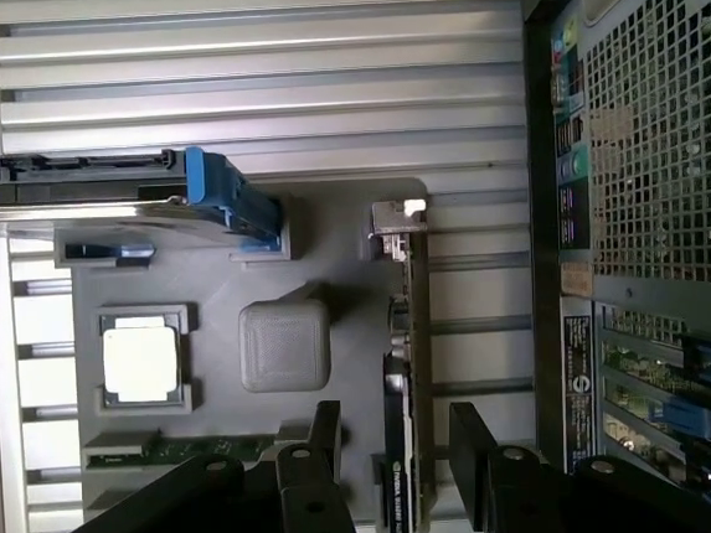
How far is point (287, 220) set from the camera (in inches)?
10.14

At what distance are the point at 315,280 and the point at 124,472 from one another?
0.15 metres

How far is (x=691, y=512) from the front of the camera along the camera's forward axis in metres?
0.08

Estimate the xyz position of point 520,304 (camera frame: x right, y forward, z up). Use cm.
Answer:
(10.2, 30.2, -2.4)

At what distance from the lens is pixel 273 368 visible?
157 mm

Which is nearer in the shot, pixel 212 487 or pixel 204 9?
pixel 212 487

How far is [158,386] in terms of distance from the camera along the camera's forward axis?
281mm

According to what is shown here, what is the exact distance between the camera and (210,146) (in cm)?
30.6

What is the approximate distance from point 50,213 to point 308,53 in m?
0.20

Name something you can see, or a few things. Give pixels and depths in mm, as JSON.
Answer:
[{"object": "graphics card", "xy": [412, 337], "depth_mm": 222}, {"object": "hard drive", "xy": [88, 201], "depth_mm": 148}]

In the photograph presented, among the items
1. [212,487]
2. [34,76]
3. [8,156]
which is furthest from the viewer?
[34,76]

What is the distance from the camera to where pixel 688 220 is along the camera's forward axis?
0.17m

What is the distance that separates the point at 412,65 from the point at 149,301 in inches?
8.54

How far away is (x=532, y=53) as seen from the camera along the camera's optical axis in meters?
0.28

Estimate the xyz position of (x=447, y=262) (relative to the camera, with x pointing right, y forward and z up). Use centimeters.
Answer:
(5.7, 30.3, 0.3)

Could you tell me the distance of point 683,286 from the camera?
17.7 centimetres

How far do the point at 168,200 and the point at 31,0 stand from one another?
0.857 ft

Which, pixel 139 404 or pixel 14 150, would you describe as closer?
pixel 139 404
